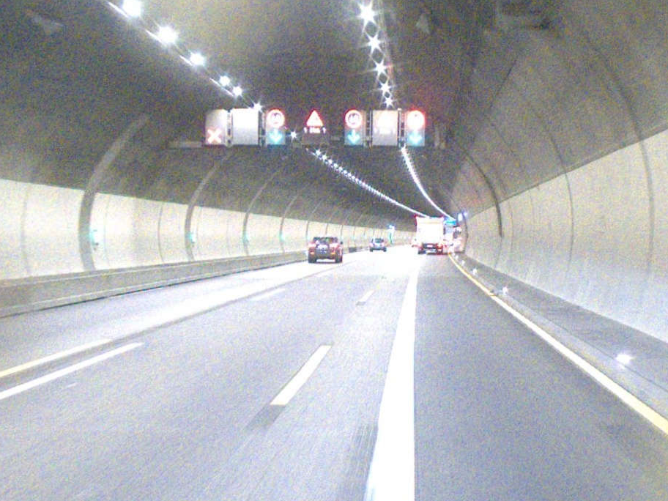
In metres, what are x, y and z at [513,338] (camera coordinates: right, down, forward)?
(2.79, 1.31, 18.19)

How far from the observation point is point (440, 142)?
51.7 m

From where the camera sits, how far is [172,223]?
62629mm

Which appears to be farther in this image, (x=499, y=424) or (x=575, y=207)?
(x=575, y=207)

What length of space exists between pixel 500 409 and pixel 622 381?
294 centimetres

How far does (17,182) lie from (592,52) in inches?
943

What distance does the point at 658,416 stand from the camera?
33.8ft

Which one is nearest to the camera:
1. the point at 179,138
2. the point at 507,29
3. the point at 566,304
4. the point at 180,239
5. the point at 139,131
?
the point at 507,29

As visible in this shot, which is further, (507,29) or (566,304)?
(566,304)

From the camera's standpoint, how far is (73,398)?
1103 cm

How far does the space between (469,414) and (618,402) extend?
1.67m

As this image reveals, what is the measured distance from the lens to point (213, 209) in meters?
73.1

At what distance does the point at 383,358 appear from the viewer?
15.1 metres

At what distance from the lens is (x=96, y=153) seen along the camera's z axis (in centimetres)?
4458

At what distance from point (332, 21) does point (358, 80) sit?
1364 centimetres

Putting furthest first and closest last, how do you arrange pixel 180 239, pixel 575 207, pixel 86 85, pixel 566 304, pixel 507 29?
pixel 180 239 → pixel 86 85 → pixel 575 207 → pixel 566 304 → pixel 507 29

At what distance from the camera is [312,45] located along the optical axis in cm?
4300

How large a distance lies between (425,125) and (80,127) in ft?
53.8

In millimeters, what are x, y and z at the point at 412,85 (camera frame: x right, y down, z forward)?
(3083, -6132, 45986)

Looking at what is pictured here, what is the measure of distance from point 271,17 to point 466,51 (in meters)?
9.07

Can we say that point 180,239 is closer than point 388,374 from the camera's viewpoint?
No

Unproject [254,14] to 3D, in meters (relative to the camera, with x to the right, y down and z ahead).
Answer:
(-2.46, -7.01, 37.12)

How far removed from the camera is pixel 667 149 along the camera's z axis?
57.1 ft
